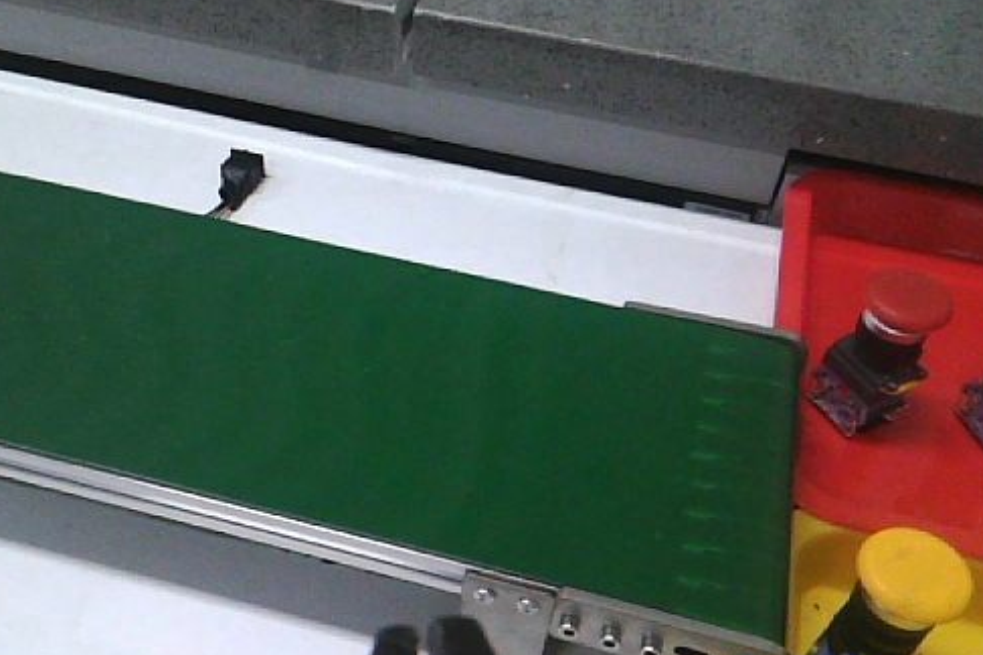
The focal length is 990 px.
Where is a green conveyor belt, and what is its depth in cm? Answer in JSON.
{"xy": [484, 423], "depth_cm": 39.0}
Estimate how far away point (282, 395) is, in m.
0.40
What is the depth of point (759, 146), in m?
0.55
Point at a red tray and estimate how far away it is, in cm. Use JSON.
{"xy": [917, 472], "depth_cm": 46.5}
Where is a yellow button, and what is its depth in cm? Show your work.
Pixel: (917, 579)
Edges: (860, 578), (971, 578)
Size in the image = 971 - 860 = 111 px
Physical size ≈ 3.6 cm
Depth = focal length * physical size / size in the image = 990 * 3.6 / 111 = 32.1 cm
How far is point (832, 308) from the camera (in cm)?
53.8
